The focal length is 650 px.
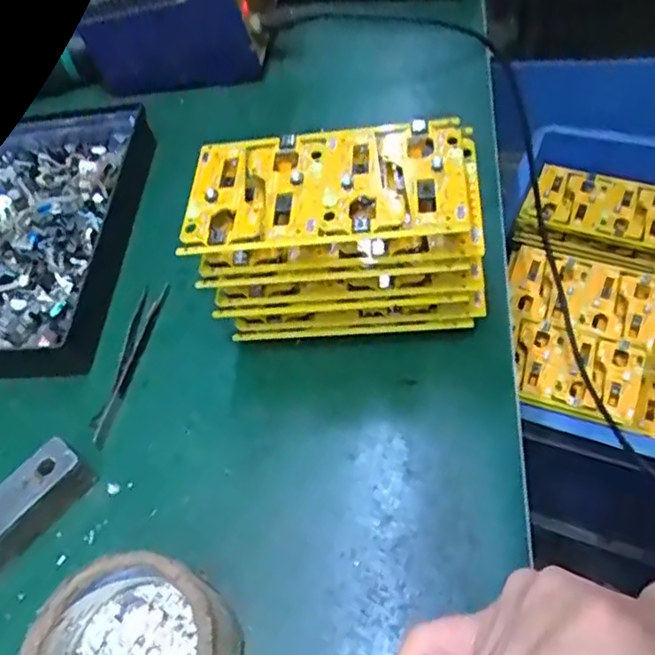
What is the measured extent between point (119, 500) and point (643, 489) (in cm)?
49.9

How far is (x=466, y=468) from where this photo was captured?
340 mm

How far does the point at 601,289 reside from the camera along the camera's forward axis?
24.94 inches

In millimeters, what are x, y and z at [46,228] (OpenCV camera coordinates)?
(-194, -68, 447)

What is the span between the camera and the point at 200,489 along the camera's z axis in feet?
1.153

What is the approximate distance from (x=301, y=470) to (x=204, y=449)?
0.058 metres

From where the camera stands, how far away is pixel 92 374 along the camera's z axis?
0.407 meters

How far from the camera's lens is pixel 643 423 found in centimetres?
65.0

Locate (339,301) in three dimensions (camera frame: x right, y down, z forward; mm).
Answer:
(6, -14, 350)

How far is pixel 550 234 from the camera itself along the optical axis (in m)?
0.680

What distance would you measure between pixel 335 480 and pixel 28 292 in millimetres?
243

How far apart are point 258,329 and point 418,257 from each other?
114mm

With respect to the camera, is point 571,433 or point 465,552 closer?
point 465,552

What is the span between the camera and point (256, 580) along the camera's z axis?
12.71 inches

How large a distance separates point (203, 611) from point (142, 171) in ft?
1.170

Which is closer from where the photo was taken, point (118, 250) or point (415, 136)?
point (415, 136)

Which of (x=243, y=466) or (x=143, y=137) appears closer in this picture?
(x=243, y=466)

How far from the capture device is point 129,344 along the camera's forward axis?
0.414 metres

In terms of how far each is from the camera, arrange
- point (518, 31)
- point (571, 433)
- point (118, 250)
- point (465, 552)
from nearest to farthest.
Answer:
point (465, 552) < point (118, 250) < point (571, 433) < point (518, 31)

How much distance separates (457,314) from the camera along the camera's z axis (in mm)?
359

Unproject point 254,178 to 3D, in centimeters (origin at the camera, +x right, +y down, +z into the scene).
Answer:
(-3.8, -7.8, 34.2)

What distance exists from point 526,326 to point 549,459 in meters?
0.147

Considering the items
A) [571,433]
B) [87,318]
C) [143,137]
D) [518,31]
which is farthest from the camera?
[518,31]
